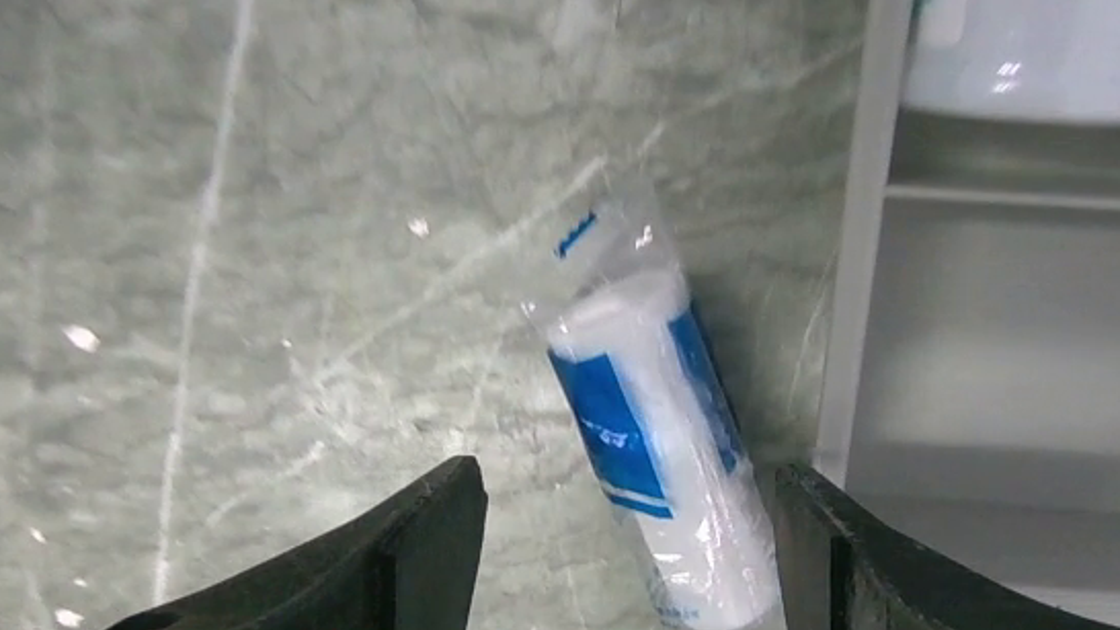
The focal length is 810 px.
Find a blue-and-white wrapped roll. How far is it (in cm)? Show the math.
Location: (653, 434)
Edges: (597, 477), (735, 428)
Apparent size = sqrt((735 - 597)**2 + (477 - 428)**2) = 146 px
Physical size ~ 3.1 cm
Depth = focal length * physical size / apparent size = 810 * 3.1 / 146 = 17.2 cm
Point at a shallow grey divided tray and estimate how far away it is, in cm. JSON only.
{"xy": [1055, 341], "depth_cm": 18.4}
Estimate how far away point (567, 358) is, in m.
0.165
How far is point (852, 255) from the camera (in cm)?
14.7
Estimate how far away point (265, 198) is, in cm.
18.8
